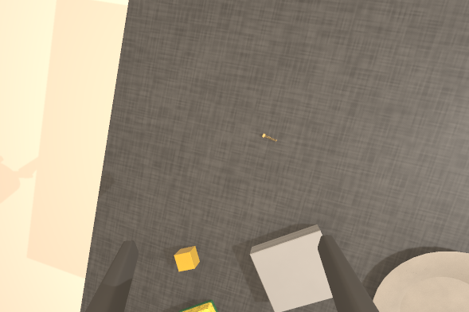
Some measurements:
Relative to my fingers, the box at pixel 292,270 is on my right.
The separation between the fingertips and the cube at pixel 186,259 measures 240 millimetres.
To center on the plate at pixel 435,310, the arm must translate right.
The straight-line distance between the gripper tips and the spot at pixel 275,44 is 278 millimetres.
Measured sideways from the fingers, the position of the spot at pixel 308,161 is 104 millimetres to the right.
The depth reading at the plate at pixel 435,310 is 308 millimetres.
